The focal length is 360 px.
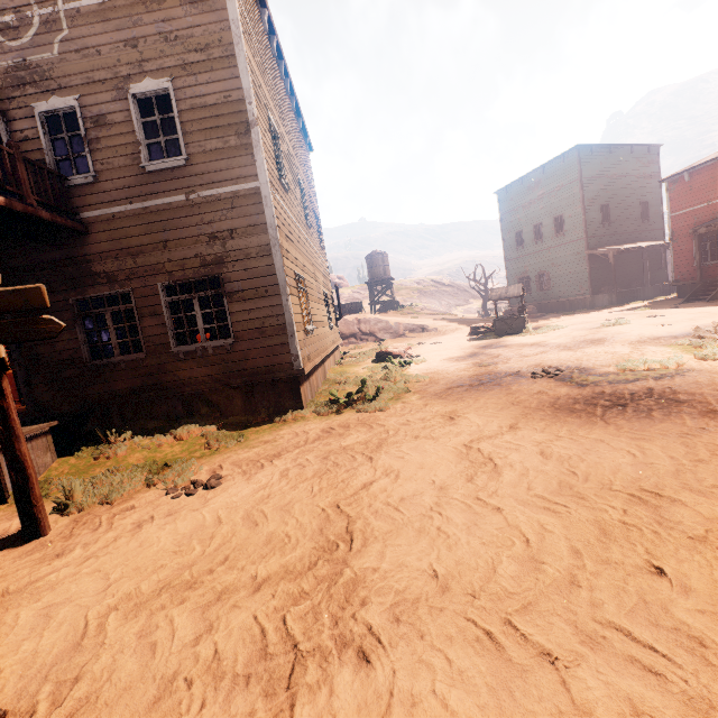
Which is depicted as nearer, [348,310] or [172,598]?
[172,598]

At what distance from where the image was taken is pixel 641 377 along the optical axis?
6.64m

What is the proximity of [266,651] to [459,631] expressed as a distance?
1.16 meters

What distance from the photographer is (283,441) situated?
6.32 m

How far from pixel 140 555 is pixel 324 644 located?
2256 mm

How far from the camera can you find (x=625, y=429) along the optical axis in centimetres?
447

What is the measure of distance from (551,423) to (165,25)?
10.4 meters

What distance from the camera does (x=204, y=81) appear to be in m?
7.34

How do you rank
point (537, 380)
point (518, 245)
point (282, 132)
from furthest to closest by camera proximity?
1. point (518, 245)
2. point (282, 132)
3. point (537, 380)

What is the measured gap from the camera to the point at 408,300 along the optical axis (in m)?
50.5

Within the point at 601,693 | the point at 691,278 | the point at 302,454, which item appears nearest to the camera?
the point at 601,693

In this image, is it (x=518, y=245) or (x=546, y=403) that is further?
(x=518, y=245)

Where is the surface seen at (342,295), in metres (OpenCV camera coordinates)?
(-2.42, -9.42, 53.38)

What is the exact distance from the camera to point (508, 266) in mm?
32250

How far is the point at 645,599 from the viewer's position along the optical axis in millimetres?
2109

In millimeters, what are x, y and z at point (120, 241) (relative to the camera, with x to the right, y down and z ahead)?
(-5141, -2528, 7742)

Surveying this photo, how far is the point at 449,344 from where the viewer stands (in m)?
17.4

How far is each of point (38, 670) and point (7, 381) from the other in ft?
10.1

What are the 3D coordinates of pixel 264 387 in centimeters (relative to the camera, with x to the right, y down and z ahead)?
(-215, 65, 813)

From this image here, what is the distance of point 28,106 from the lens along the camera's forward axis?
294 inches

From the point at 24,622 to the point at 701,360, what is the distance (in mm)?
10507

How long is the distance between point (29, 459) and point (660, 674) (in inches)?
225

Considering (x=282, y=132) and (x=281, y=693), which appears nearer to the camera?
(x=281, y=693)
